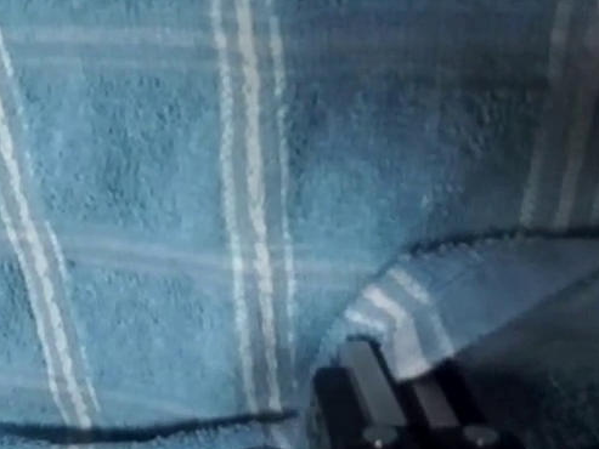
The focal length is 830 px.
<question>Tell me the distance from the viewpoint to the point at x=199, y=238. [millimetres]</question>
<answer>About 178 millimetres from the camera.</answer>
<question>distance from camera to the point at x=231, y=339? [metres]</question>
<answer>The camera is 0.190 metres from the point at x=231, y=339.</answer>
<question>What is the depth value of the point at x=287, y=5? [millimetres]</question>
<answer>The point at x=287, y=5 sits about 144 millimetres away.</answer>
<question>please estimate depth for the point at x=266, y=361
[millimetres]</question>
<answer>192 millimetres.</answer>
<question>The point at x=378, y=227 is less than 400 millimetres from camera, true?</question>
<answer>Yes</answer>
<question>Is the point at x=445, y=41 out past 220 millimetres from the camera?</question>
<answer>No</answer>
